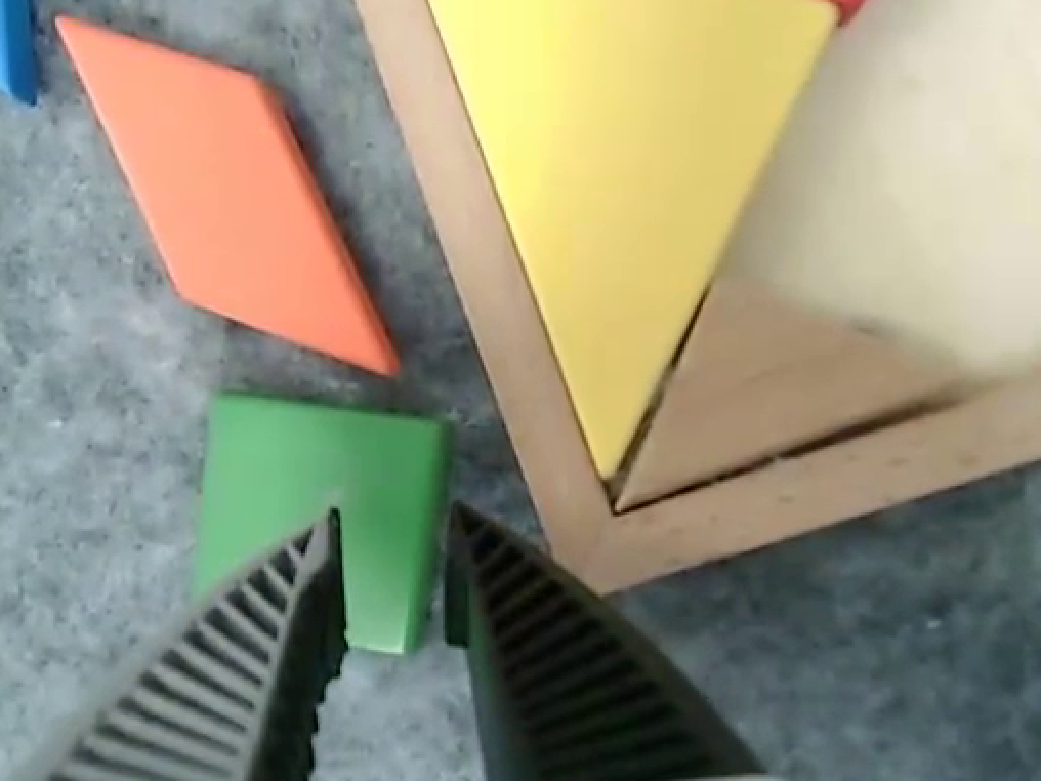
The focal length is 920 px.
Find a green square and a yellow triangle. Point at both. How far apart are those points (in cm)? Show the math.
Green square: pixel (283, 462), depth: about 13.6 cm
Yellow triangle: pixel (634, 70), depth: about 12.6 cm
Gap across the image: about 7.3 cm
Depth gap = 13.6 - 12.6 = 1.0 cm
Straight-line distance = sqrt(gap across the image^2 + depth gap^2) = sqrt(7.3^2 + 1.0^2) = 7.4 cm
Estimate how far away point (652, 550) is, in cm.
12.9
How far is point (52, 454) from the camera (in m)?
0.15
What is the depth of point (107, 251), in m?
0.15
